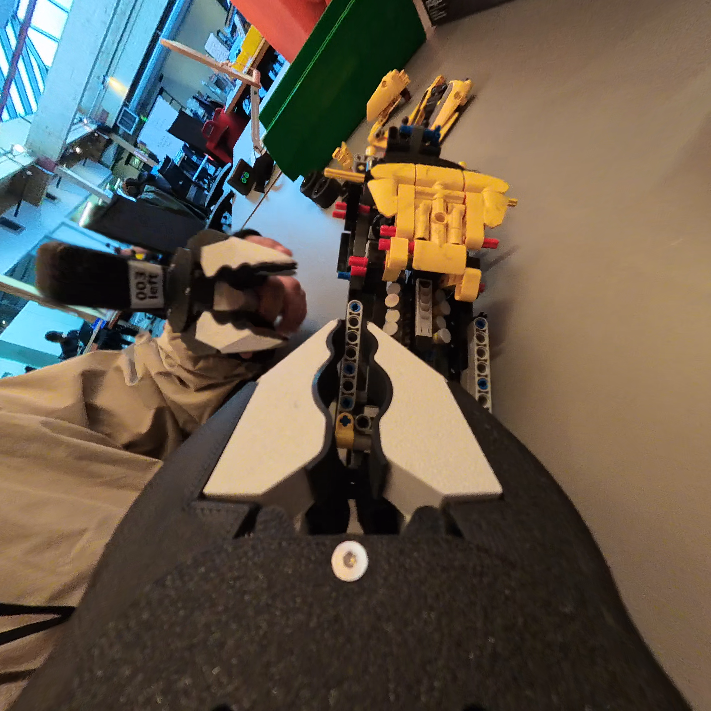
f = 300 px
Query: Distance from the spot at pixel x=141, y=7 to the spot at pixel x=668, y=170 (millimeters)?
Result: 7388mm
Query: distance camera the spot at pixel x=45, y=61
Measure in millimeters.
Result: 4461mm
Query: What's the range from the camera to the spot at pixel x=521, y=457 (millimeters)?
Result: 71mm
